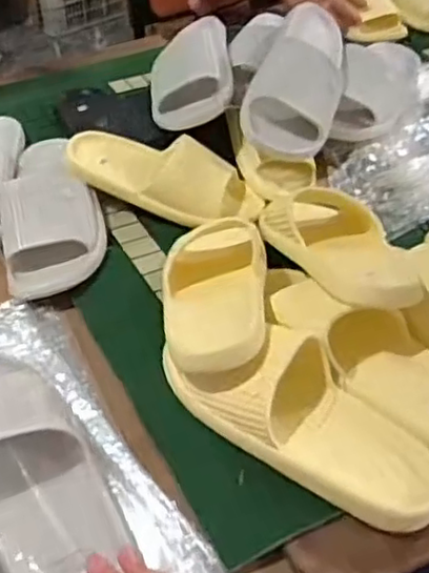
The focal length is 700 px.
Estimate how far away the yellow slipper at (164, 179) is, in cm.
87.7
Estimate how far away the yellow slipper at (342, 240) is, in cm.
75.6
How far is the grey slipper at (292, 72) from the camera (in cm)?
88.2
